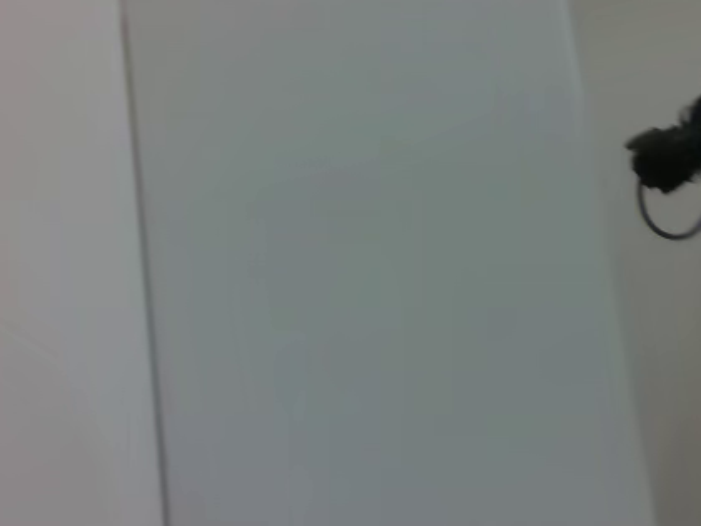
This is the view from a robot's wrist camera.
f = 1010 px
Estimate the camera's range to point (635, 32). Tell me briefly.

From the viewpoint of this photo, point (635, 32) is 1.66 metres away.

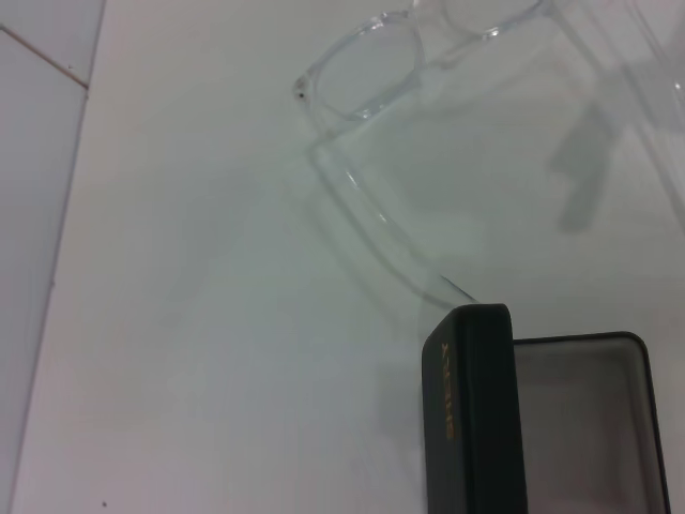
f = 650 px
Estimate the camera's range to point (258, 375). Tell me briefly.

From the viewpoint of this photo, point (258, 375) is 0.34 metres away.

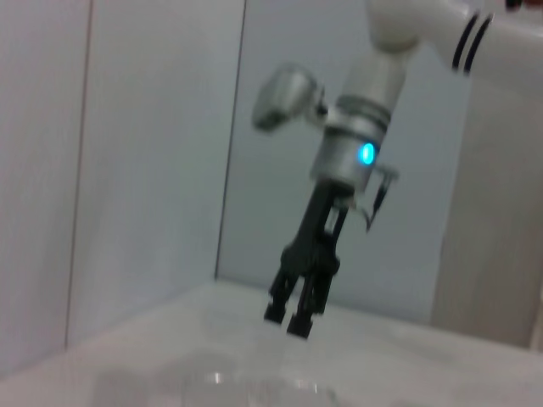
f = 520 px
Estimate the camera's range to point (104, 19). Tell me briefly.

From the viewpoint of this photo, point (104, 19) is 0.58 metres away.

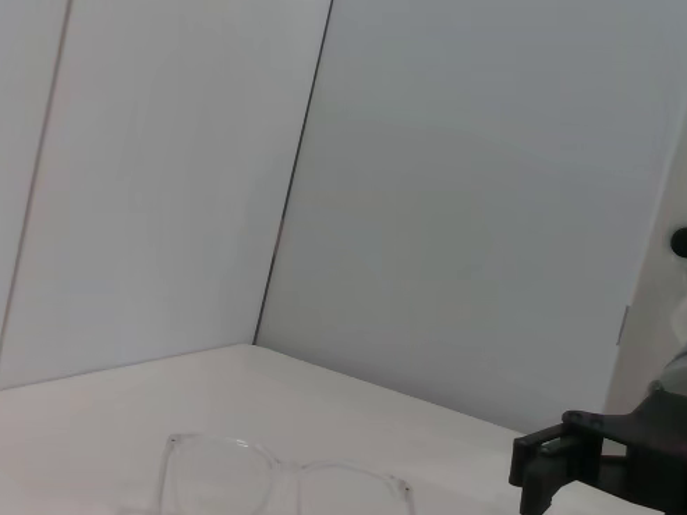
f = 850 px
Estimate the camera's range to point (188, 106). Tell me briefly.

From the viewpoint of this photo, point (188, 106) is 0.76 metres away.

